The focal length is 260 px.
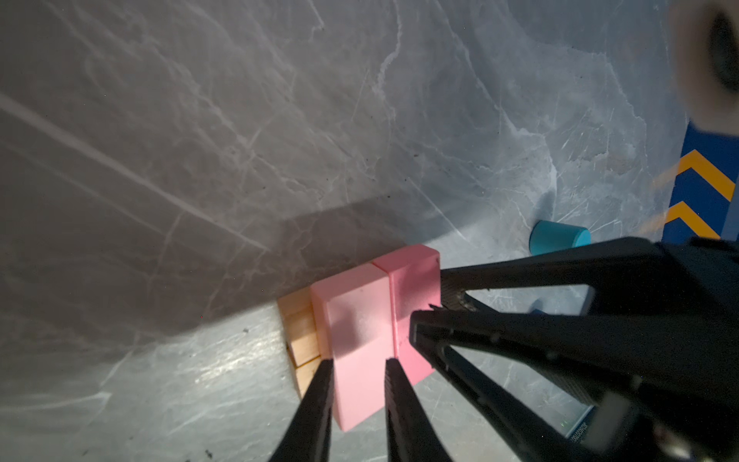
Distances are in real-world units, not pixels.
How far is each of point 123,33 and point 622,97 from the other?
14.74 inches

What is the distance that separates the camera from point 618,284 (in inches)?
3.73

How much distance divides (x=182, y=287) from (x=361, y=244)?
0.076m

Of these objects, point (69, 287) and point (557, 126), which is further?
point (557, 126)

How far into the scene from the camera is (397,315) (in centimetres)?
11.2

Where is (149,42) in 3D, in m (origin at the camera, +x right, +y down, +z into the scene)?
(-0.064, -0.052, 0.078)

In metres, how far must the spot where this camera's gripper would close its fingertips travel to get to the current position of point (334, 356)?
0.011

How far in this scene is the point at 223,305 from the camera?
0.104 meters

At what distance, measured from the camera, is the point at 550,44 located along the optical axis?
178mm

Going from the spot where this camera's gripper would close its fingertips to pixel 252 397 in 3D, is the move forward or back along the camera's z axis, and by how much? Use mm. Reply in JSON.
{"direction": "forward", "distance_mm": 23}

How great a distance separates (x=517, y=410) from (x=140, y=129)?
150mm

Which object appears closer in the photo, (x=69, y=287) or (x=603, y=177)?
(x=69, y=287)

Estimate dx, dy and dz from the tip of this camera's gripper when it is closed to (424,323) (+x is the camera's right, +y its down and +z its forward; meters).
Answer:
(0.025, -0.017, 0.004)

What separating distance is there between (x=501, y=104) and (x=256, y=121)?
15.0 centimetres

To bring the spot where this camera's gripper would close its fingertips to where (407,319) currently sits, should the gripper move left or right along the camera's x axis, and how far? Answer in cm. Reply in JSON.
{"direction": "right", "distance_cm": 2.2}

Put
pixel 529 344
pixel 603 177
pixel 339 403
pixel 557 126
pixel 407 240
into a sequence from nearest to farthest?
pixel 529 344, pixel 339 403, pixel 407 240, pixel 557 126, pixel 603 177

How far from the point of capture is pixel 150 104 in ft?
0.266

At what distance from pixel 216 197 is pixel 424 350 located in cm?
9.6

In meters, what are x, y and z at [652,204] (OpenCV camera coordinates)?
(0.416, -0.029, 0.368)

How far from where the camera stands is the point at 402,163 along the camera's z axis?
134mm

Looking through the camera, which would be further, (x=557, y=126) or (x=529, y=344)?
(x=557, y=126)

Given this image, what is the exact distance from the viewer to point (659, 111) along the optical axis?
0.308 m

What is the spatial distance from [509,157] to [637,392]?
0.493ft

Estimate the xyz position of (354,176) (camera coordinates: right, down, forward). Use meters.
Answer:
(-0.003, -0.022, 0.122)

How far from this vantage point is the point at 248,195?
100 mm

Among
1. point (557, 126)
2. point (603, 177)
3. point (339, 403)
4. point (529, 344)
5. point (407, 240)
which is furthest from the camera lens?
point (603, 177)

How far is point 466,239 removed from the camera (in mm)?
173
